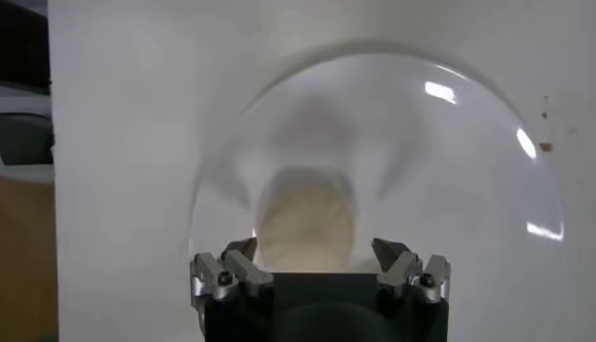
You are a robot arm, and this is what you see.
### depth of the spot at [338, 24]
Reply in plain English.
Estimated at 271 millimetres.

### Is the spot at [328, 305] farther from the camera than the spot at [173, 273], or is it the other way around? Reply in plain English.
The spot at [173, 273], it's more distant.

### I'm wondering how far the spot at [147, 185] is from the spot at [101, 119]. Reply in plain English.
The distance is about 70 millimetres.

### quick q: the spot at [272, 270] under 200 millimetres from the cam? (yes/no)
no

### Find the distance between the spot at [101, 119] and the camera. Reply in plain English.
Roughly 262 millimetres.

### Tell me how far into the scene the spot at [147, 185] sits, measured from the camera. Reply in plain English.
264 millimetres.

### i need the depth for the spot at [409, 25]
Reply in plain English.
It's about 274 millimetres away.

